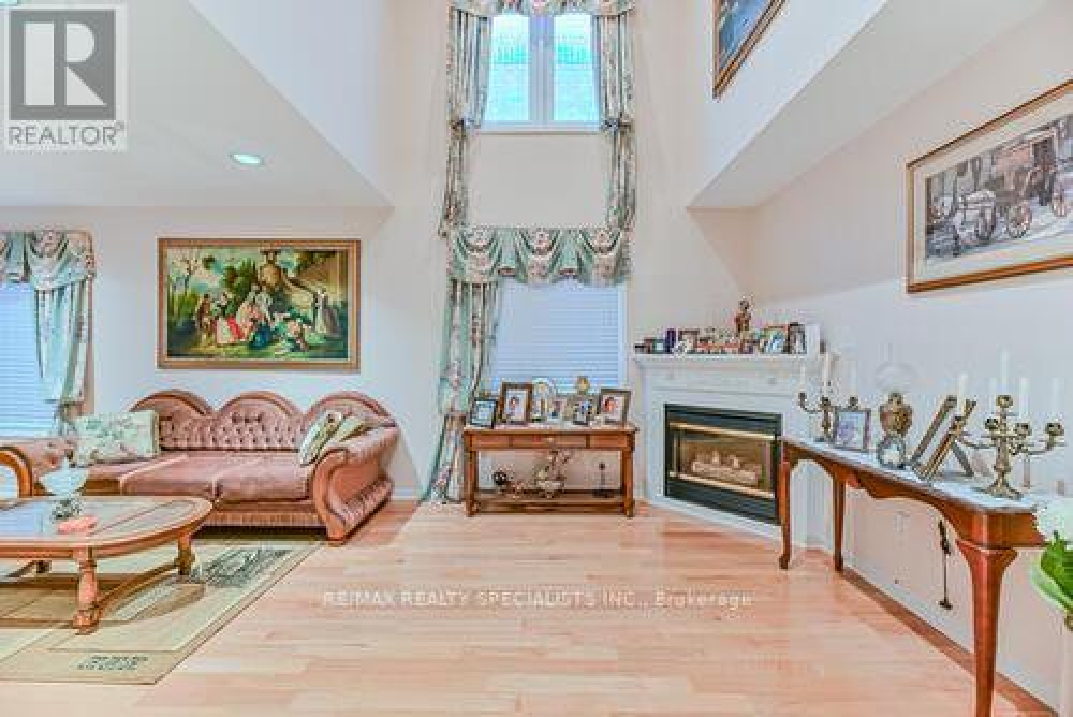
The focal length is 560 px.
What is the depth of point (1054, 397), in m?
2.064
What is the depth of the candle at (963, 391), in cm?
224.7
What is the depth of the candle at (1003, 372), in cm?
214.6
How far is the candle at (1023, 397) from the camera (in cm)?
197.7
